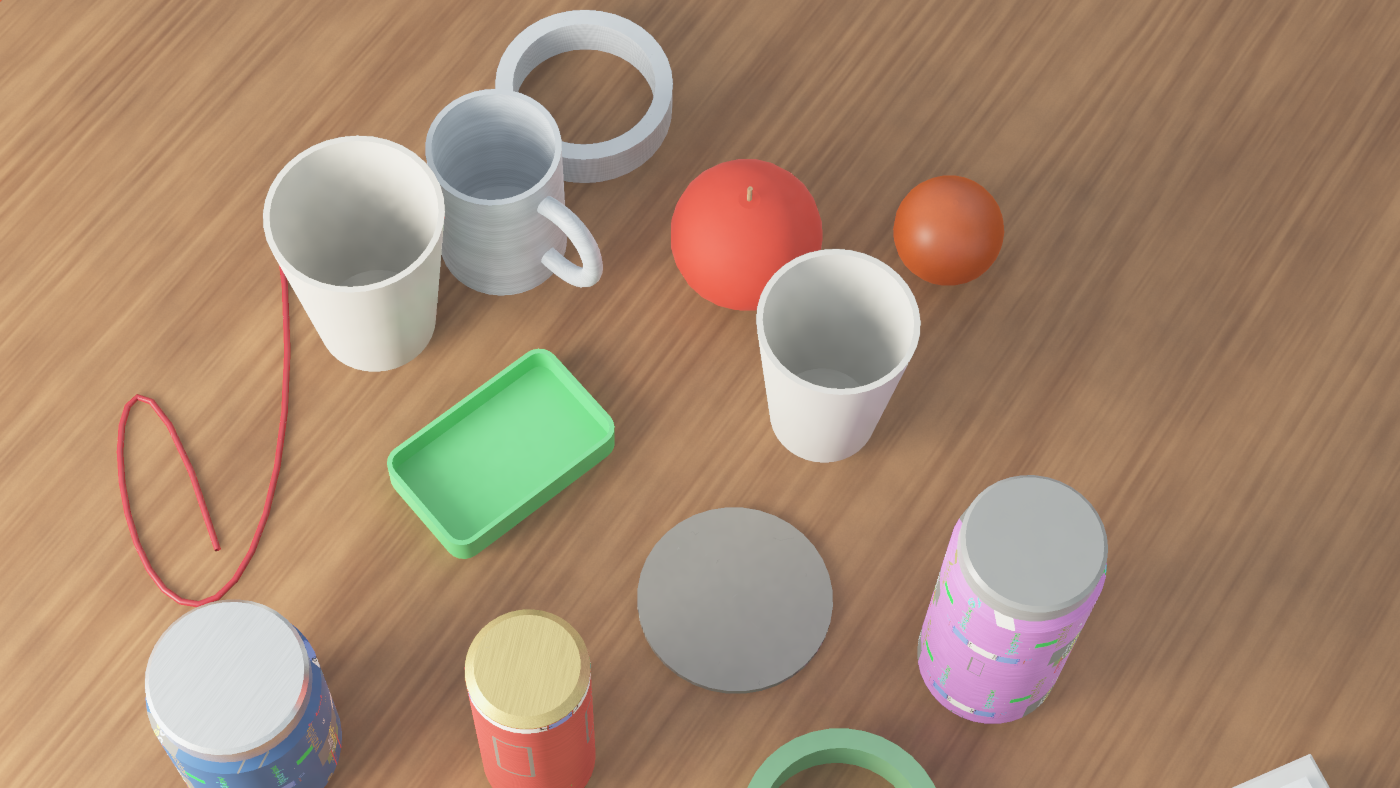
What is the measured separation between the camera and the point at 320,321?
113.0cm

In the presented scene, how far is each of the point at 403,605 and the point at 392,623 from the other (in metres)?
0.010

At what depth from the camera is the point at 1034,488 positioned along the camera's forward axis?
994 mm

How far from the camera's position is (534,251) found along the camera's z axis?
117.1cm

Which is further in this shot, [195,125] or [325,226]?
[195,125]

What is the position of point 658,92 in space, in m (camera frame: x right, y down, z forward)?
(-0.022, -0.160, 1.229)

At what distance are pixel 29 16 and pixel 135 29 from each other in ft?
0.194

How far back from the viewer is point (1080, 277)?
1.213m

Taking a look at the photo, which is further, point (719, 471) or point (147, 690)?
point (719, 471)

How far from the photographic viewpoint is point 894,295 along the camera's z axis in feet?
3.614

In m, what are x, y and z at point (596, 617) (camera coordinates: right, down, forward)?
(-0.050, 0.109, 1.125)

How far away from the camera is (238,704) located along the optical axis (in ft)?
3.262

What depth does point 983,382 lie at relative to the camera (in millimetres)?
1185

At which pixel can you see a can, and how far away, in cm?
[532,701], 96.6 cm

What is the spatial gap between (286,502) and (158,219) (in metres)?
0.179

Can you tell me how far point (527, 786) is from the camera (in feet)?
3.422

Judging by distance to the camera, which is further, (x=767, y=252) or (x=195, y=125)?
(x=195, y=125)

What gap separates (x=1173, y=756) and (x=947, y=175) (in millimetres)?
313
